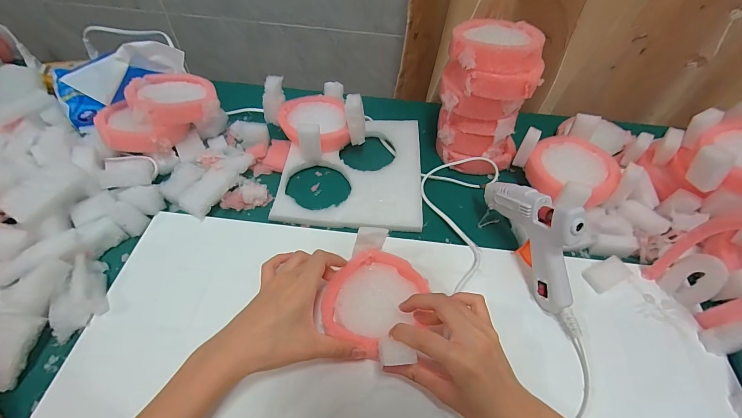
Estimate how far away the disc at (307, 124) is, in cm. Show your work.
Endpoints: (265, 118), (365, 118)
Physical size: about 13.6 cm
Size in pixels = 365 - 265 = 100 px
Focal length: about 340 px
Depth = focal length * physical size / size in pixels = 340 * 13.6 / 100 = 46.2 cm
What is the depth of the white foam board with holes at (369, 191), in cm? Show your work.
Endpoints: (270, 209), (422, 209)
Physical size: about 20.0 cm
Size in pixels = 422 - 270 = 152 px
Depth = focal length * physical size / size in pixels = 340 * 20.0 / 152 = 44.7 cm
